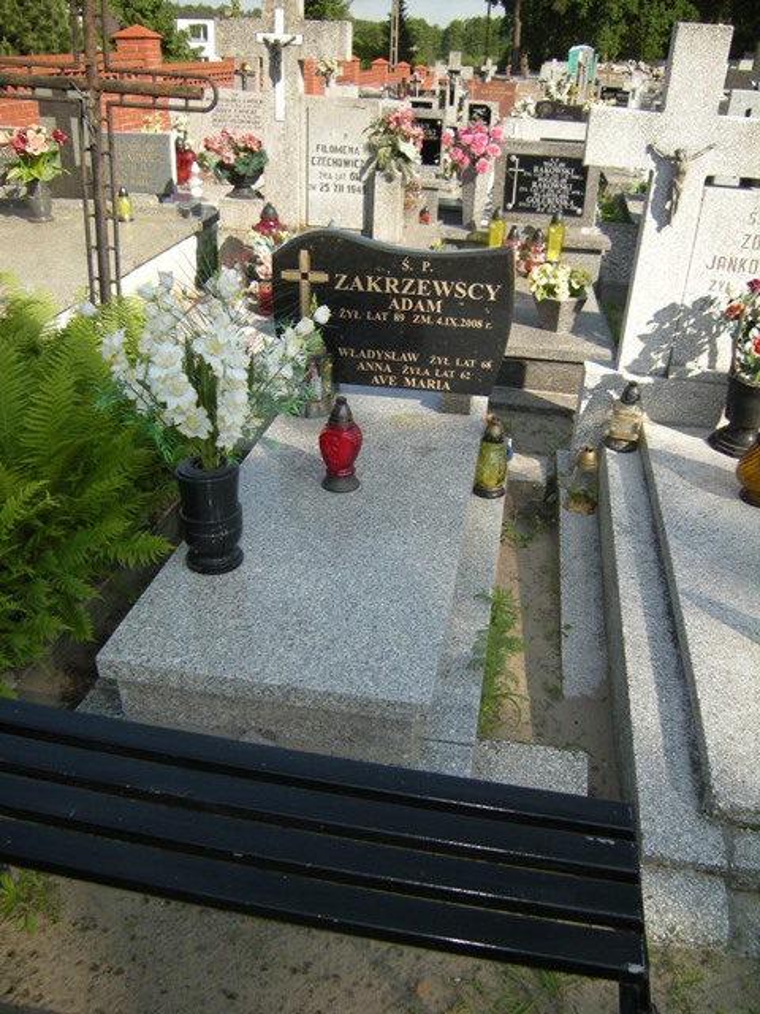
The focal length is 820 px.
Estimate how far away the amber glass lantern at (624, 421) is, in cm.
313.0
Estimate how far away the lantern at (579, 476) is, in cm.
308.5
